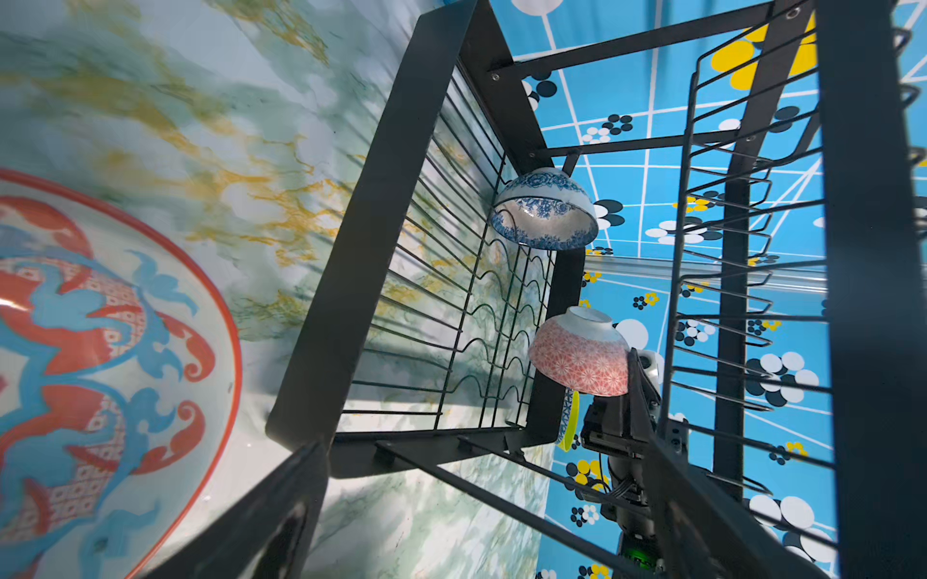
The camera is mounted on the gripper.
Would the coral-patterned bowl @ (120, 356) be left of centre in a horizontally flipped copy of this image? no
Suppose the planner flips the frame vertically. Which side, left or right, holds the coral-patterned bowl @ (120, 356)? left
